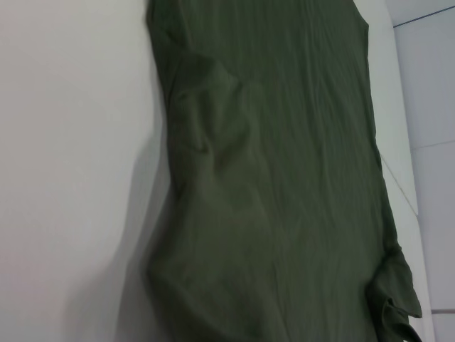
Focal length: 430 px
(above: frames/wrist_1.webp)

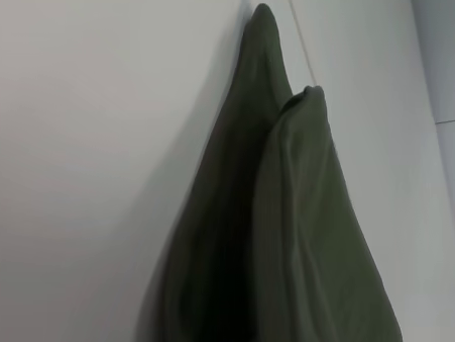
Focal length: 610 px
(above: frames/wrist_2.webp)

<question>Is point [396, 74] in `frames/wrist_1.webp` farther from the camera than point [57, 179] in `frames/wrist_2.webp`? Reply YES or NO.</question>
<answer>YES</answer>
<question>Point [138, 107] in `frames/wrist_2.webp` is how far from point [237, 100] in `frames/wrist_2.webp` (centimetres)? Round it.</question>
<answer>7 cm</answer>
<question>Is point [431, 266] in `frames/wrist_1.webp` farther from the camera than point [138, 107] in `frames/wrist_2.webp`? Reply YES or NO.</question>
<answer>YES</answer>
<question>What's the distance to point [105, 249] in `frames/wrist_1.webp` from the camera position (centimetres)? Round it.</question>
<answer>17 cm</answer>
